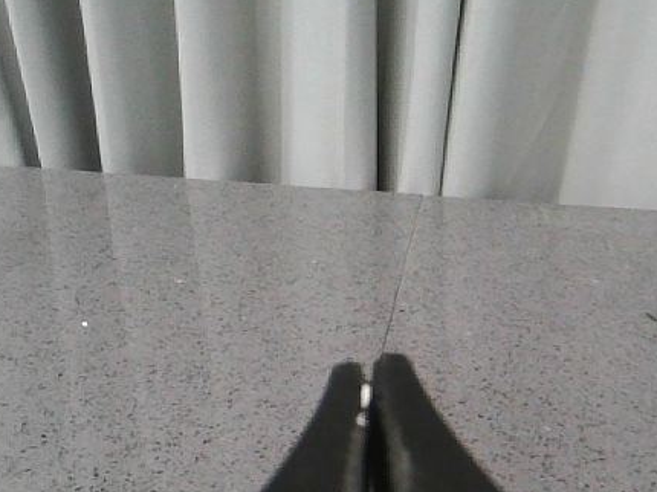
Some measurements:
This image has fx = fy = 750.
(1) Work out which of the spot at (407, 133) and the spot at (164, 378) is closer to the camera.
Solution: The spot at (164, 378).
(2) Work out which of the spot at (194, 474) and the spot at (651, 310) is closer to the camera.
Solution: The spot at (194, 474).
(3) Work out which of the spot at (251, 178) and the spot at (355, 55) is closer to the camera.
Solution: The spot at (355, 55).
